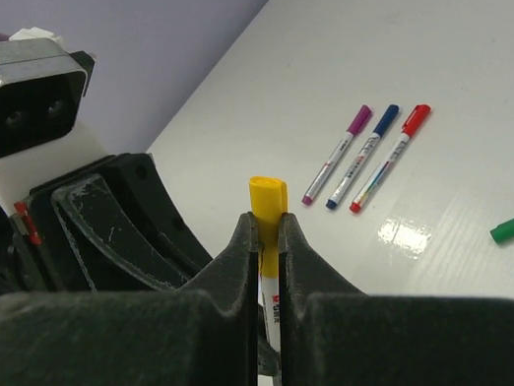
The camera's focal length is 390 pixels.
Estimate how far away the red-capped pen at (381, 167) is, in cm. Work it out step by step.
True span ≈ 14.1 cm
Opposite edges: (351, 211), (426, 104)
Apparent span = √((426 − 351)² + (211 − 104)²) = 131 px
Depth = focal length × true span ÷ apparent span = 390 × 14.1 ÷ 131 = 42.0 cm
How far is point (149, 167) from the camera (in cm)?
19.0
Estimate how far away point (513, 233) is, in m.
0.292
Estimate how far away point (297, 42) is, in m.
0.669
